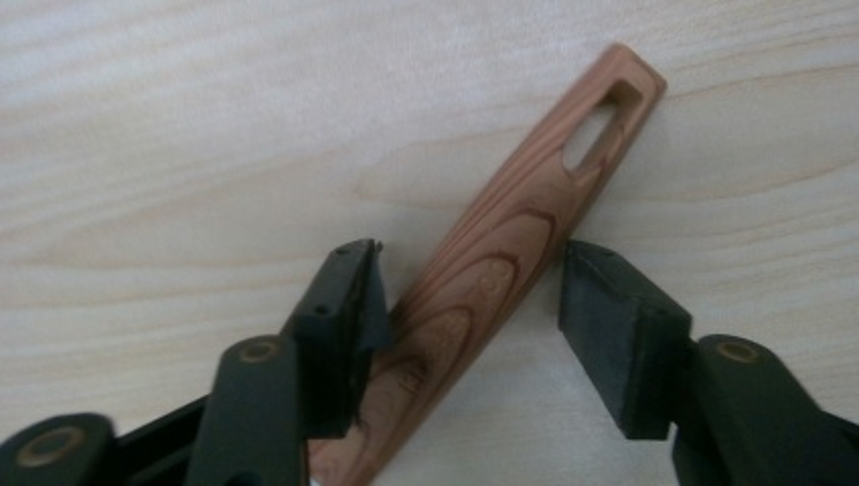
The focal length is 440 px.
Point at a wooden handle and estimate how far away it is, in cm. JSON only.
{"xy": [503, 244], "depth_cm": 9.1}
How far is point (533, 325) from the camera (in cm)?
11.8
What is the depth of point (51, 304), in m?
0.129
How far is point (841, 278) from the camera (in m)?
0.110
